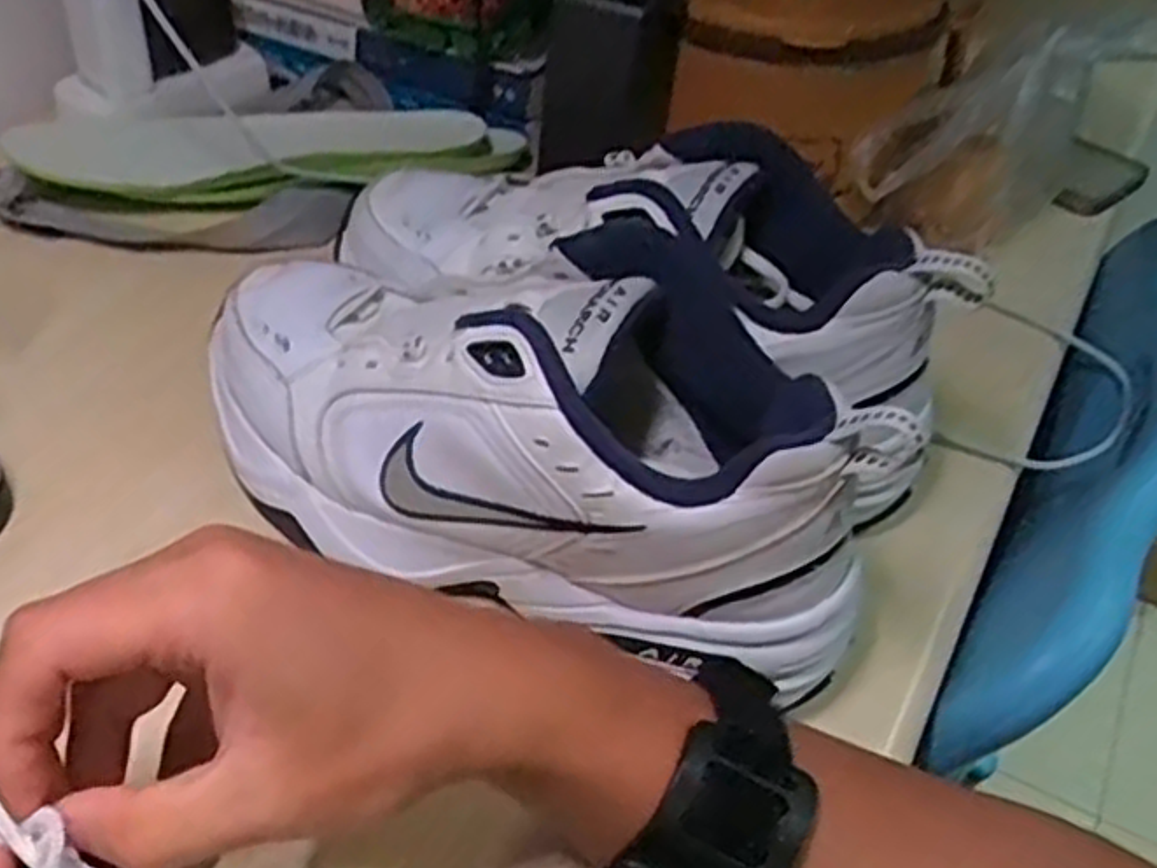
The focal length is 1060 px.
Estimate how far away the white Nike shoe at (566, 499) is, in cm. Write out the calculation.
Edges: (248, 273), (906, 486)
Actual span across the view ~ 25.0 cm
Span in pixels = sqrt((906 - 248)**2 + (486 - 273)**2) = 692 px
Depth = focal length * actual span / span in pixels = 1060 * 25.0 / 692 = 38.3 cm
